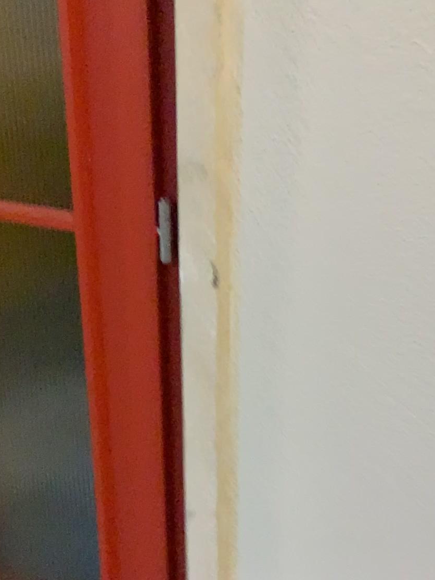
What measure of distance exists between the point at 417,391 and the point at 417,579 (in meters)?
0.27

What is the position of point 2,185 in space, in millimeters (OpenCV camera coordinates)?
(-802, -392, 3092)

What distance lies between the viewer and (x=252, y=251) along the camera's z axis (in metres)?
1.09

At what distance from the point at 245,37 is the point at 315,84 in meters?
0.10

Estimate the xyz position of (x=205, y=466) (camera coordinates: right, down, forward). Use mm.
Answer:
(-16, 257, 1194)

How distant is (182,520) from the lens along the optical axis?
1373mm

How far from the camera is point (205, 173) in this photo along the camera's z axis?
106 cm

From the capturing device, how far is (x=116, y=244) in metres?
1.29

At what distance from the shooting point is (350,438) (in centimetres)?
109

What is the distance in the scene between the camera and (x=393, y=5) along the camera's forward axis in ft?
3.01

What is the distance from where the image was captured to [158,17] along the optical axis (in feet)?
3.79

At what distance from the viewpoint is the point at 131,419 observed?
138 centimetres

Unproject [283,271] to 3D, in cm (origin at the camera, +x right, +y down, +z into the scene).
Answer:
(8, -2, 108)

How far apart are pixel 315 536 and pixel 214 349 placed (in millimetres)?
309

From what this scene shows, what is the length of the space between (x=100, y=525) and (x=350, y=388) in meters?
0.64

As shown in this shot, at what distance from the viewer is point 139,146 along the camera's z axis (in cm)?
121
